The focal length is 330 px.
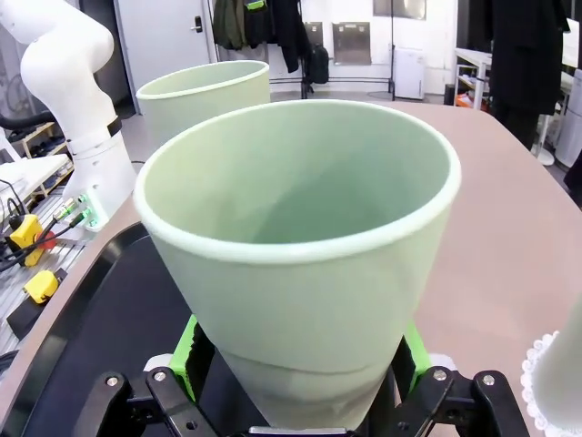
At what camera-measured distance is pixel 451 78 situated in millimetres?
3223

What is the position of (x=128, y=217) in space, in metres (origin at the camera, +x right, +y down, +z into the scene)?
(-0.195, -0.014, 0.357)

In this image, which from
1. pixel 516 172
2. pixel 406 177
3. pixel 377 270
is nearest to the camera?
pixel 377 270

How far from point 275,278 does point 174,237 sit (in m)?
0.02

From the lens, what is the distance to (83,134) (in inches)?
18.85

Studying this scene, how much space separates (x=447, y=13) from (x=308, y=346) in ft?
13.59

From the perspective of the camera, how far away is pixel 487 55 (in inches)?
95.81

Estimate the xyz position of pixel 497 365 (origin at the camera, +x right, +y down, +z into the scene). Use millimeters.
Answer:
(140, 93, 181)

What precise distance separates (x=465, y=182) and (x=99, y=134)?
580 mm

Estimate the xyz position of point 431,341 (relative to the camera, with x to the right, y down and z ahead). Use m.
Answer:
(0.096, 0.078, 0.206)

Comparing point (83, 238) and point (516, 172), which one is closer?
point (516, 172)

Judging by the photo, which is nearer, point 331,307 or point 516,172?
point 331,307

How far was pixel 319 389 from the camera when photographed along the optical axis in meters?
0.09

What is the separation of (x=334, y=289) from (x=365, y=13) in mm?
3898

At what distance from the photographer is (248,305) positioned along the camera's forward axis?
65 mm

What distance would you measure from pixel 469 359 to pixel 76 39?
2.131ft

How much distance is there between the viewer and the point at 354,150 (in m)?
0.12

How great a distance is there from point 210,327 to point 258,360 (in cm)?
1.5

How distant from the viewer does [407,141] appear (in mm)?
97

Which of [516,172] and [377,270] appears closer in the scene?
[377,270]

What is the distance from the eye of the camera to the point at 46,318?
24.1cm

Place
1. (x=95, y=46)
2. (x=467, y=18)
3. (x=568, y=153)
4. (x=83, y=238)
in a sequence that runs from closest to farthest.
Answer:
(x=95, y=46), (x=83, y=238), (x=568, y=153), (x=467, y=18)

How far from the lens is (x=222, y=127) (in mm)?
108
